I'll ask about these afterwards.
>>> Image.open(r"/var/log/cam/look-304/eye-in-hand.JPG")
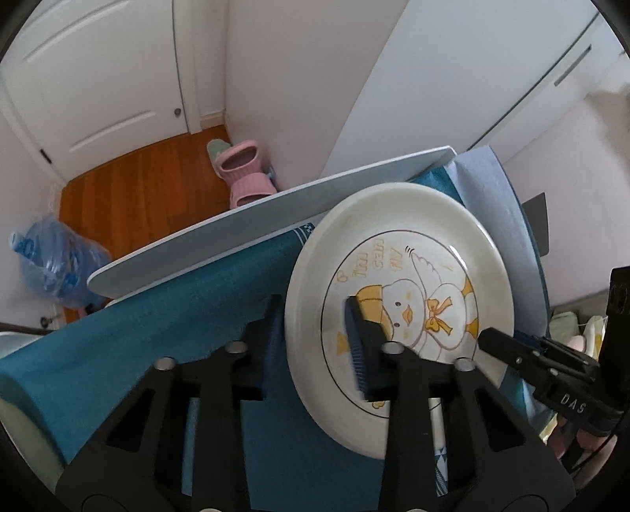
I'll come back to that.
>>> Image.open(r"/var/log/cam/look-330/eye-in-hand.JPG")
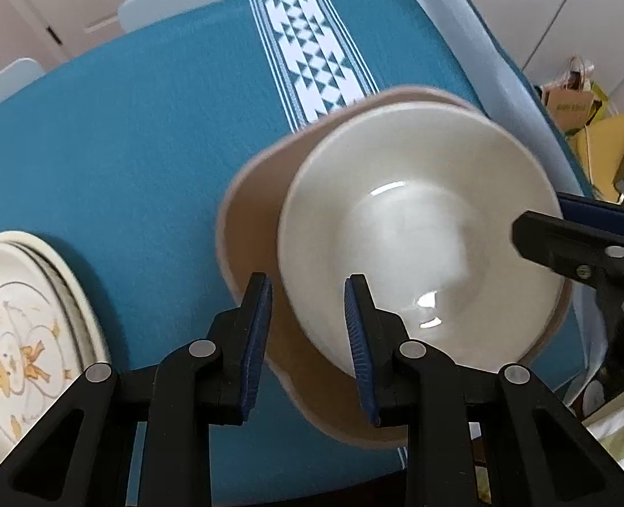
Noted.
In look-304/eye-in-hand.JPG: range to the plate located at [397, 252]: 0.155m.
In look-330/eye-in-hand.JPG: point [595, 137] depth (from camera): 0.646m.
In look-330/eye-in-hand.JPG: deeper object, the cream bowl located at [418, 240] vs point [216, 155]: Point [216, 155].
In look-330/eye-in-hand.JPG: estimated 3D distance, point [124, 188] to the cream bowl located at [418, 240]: 0.195m.
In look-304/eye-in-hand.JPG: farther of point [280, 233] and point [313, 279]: Point [280, 233].
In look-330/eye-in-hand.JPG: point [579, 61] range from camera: 0.599m.
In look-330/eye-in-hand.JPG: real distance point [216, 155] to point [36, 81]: 0.243m.
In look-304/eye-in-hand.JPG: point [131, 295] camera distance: 0.114m.
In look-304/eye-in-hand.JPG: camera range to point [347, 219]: 0.138m.
